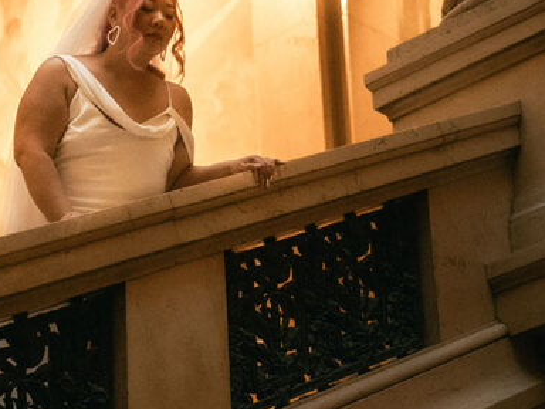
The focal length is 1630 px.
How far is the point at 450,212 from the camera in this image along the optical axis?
544 centimetres

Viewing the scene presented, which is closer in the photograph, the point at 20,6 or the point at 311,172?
the point at 311,172

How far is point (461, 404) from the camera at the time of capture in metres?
4.90

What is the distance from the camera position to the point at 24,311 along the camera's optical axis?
4146mm

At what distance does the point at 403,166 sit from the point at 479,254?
0.39 meters

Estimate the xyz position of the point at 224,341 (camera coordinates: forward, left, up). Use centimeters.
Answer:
(454, 13, -38)

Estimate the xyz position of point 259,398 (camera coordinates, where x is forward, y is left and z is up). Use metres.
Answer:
(4.63, 0.04, -0.55)

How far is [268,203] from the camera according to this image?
4789 millimetres

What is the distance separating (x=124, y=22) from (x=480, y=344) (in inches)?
61.2

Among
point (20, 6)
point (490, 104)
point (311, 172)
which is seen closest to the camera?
point (311, 172)

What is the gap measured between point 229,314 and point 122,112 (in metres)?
0.95

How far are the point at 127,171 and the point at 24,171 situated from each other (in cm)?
36

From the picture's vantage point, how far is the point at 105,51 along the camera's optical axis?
5.48 m

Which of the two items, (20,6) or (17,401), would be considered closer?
(17,401)

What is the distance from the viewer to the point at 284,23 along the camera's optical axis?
1216 centimetres

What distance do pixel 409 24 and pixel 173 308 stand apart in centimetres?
841

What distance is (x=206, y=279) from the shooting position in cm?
457

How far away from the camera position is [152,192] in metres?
5.31

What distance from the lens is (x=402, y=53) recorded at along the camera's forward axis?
632 centimetres

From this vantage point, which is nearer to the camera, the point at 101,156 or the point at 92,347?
the point at 92,347

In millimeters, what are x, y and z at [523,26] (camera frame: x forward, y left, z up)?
(5803, -881, 629)

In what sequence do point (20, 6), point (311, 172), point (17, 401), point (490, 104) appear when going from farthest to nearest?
point (20, 6)
point (490, 104)
point (311, 172)
point (17, 401)

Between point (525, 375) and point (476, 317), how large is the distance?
0.25 metres
